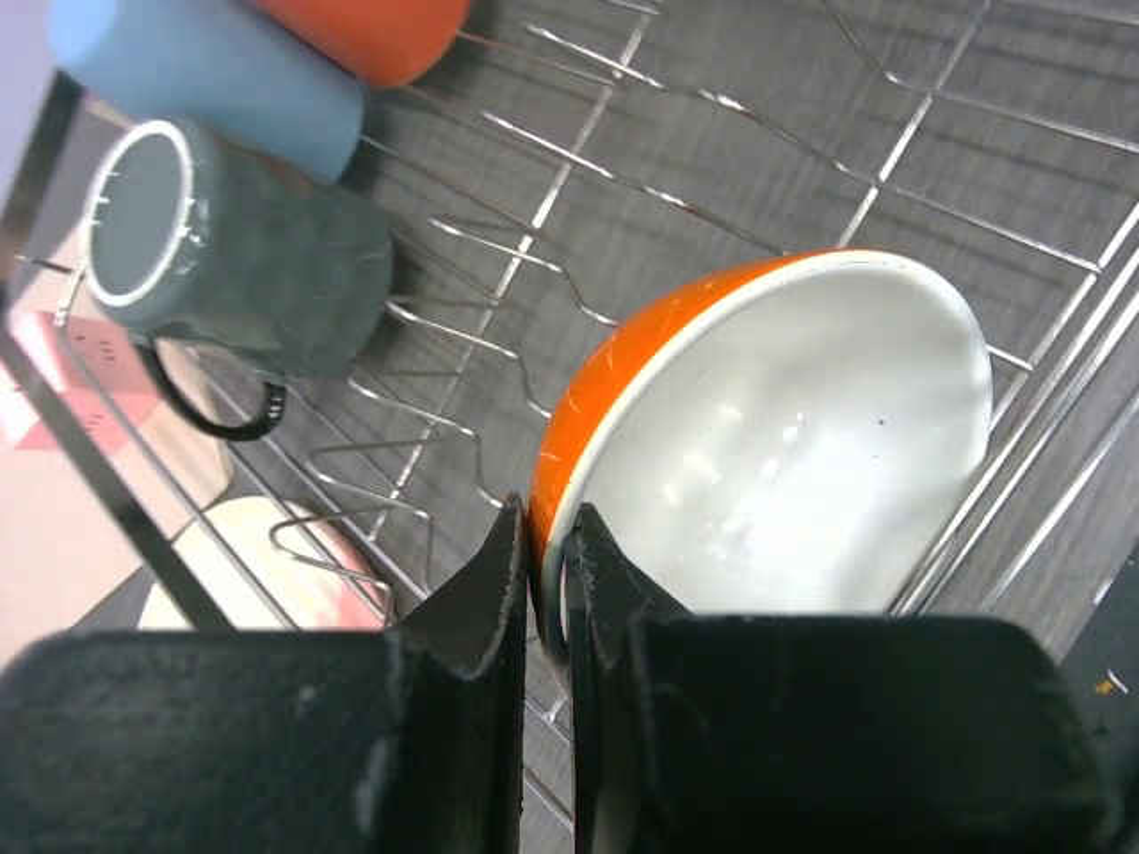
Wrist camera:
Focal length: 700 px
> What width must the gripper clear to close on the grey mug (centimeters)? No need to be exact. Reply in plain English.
The real width of the grey mug is roughly 11 cm.
